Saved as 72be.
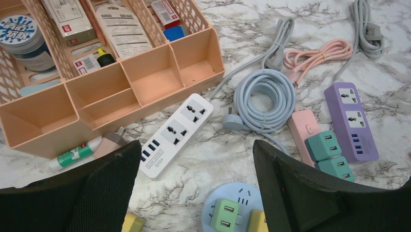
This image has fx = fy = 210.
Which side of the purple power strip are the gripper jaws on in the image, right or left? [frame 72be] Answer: left
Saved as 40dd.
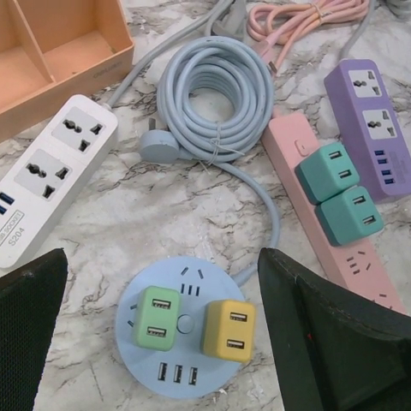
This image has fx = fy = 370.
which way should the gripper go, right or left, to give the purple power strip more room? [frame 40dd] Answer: left
